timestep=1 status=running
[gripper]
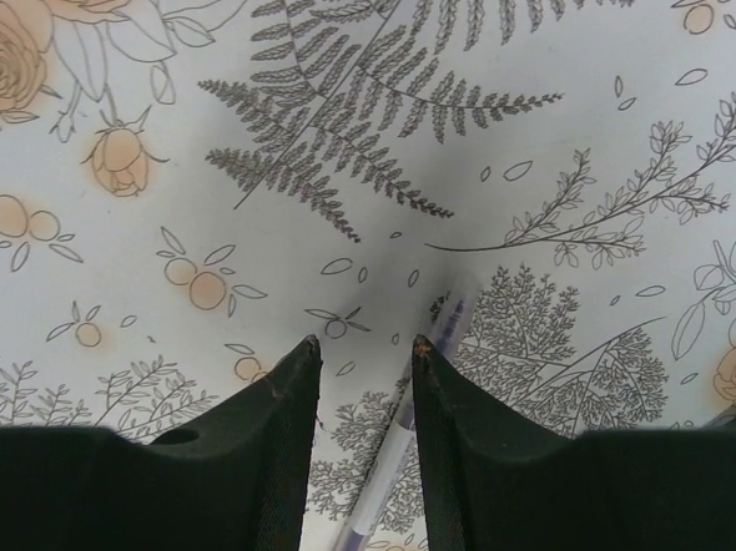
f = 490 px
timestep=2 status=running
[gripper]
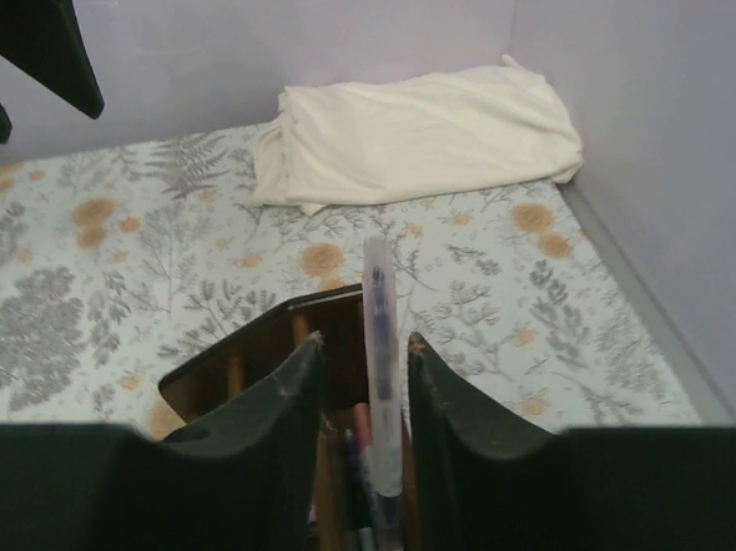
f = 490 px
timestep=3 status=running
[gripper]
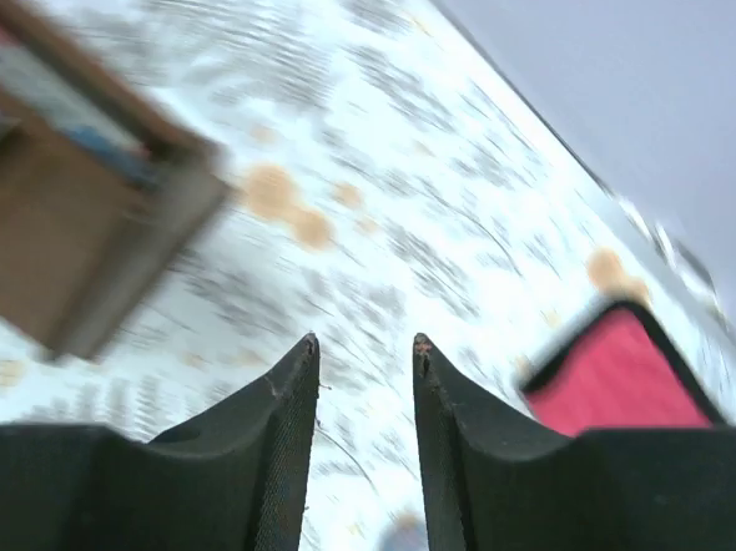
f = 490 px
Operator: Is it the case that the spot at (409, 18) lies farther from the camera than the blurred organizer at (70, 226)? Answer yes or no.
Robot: Yes.
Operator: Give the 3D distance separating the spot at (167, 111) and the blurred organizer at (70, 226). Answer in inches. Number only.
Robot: 5.1
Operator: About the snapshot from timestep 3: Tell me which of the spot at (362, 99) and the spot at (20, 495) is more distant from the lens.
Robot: spot at (362, 99)
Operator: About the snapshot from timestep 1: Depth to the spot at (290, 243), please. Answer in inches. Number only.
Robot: 5.8
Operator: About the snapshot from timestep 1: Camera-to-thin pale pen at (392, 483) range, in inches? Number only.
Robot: 7.0
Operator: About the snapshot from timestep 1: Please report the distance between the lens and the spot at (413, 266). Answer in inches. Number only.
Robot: 5.9
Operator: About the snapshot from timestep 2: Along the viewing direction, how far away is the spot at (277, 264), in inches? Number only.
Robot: 17.7
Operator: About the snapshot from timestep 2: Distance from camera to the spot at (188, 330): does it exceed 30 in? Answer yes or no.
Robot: No.
